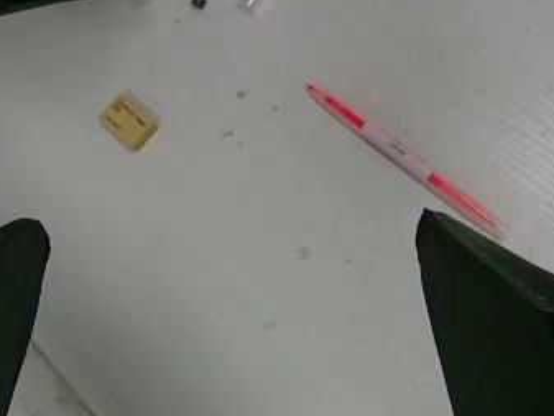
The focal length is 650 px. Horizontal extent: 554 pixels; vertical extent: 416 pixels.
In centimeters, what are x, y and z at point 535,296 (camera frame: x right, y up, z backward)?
(3.7, -1.3, -9.6)

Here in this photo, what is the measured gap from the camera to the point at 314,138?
398mm

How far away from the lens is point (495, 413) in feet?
0.35

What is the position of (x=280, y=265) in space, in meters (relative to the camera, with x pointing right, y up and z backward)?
(0.002, -0.034, -0.393)

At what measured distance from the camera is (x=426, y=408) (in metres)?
0.37

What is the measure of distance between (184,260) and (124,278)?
41mm

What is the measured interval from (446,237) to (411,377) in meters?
0.26

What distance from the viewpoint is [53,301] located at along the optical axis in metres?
0.42

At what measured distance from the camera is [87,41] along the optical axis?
0.44 m

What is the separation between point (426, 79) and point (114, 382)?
0.26 meters

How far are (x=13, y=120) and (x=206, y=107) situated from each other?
140mm

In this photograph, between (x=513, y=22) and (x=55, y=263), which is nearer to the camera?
(x=513, y=22)

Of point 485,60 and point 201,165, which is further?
point 201,165

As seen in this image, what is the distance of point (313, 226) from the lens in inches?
15.42

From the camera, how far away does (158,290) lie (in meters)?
0.41

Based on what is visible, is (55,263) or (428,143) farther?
(55,263)

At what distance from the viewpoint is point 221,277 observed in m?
0.40

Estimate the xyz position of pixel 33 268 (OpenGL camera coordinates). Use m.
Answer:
(-0.054, -0.013, -0.142)

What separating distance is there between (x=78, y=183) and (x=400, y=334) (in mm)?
224

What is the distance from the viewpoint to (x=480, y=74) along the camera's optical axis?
0.38 m

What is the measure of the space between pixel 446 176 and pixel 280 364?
145 mm
